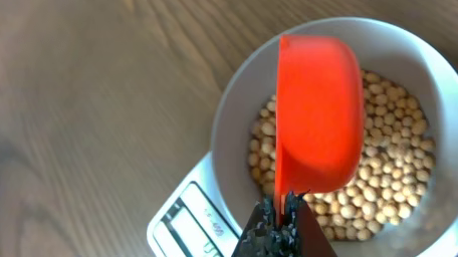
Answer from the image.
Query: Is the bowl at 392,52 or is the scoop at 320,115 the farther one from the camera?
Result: the bowl
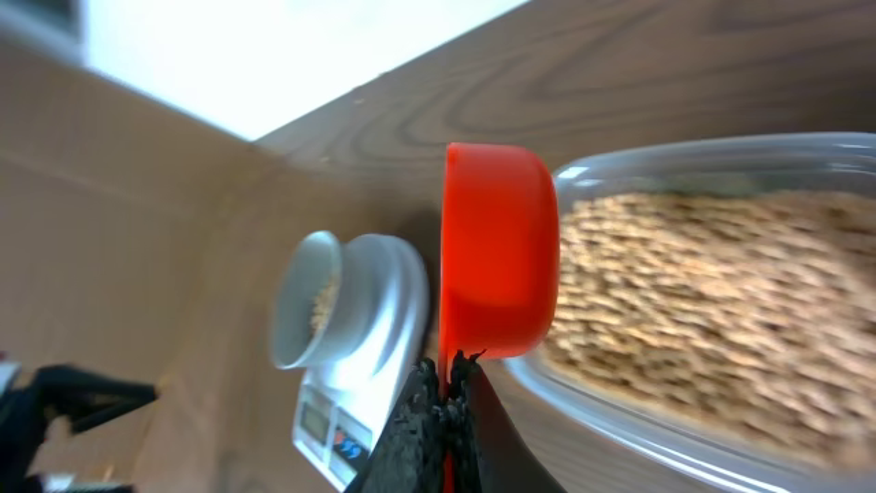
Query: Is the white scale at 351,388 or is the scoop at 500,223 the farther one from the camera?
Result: the white scale
